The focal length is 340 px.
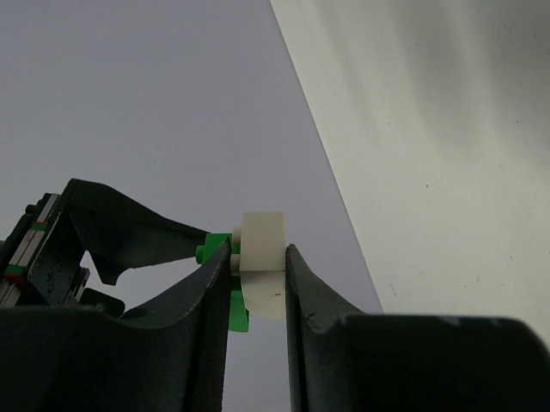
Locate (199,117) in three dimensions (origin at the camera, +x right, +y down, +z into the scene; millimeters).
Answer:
(-139, -171, 631)

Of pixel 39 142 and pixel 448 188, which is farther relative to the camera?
pixel 39 142

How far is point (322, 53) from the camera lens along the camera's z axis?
0.410 meters

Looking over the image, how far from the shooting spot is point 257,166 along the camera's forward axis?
0.663 m

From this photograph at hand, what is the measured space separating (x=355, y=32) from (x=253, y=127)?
0.375 m

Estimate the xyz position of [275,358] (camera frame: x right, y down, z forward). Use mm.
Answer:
(4, 353, 785)

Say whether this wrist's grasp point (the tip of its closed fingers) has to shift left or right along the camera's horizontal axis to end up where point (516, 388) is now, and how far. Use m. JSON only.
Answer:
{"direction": "right", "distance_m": 0.027}

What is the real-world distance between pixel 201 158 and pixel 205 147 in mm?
23

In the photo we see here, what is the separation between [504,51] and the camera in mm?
139

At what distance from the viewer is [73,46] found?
1.916 feet

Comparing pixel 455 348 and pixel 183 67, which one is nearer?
pixel 455 348

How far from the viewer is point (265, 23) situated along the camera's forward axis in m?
0.597

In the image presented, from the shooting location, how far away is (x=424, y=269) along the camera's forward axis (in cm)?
36.1

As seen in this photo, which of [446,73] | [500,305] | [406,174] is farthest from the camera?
[406,174]

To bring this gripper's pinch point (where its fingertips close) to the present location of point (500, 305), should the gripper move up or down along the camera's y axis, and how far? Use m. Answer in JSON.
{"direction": "down", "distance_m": 0.049}

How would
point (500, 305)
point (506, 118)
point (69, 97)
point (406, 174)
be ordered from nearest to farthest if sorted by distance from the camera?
point (506, 118) < point (500, 305) < point (406, 174) < point (69, 97)

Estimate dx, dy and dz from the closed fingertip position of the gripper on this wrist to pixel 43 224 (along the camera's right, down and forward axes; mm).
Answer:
(-110, -9, 18)

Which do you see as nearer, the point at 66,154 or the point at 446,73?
the point at 446,73

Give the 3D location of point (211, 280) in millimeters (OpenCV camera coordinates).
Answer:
(-18, 21, 98)

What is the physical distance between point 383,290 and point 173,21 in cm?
63.6

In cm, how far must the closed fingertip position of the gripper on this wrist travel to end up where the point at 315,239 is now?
57.3

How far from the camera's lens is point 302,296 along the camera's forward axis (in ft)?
0.284

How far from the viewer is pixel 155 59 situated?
0.599 meters

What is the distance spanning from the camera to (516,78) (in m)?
0.138

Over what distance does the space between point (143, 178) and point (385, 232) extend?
1.505 feet

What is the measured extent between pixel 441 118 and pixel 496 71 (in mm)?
60

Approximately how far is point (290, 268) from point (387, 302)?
63.2 cm
